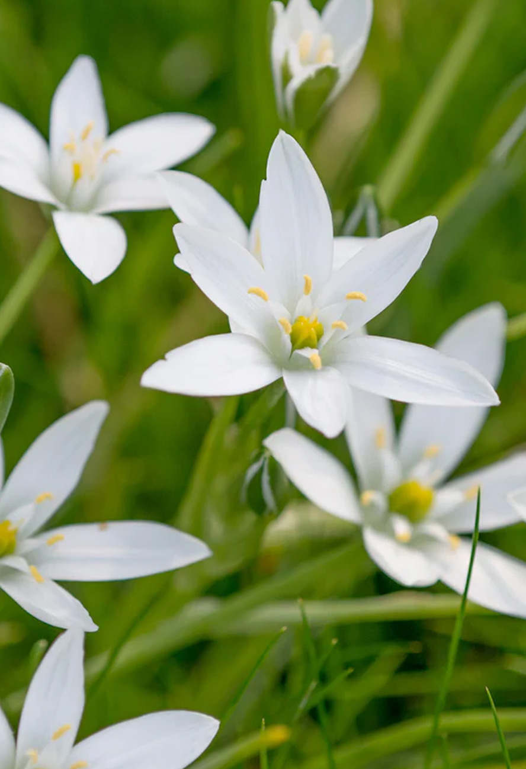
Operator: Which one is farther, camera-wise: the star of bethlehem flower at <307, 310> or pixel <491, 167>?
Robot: Pixel <491, 167>
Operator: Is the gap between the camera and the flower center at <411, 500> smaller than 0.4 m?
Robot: Yep
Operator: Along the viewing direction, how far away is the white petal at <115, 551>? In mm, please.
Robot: 161 mm
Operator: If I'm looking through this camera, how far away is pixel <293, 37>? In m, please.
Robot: 0.180 m
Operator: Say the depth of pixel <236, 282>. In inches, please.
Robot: 6.2 in
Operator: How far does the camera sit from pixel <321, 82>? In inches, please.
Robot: 6.9 in
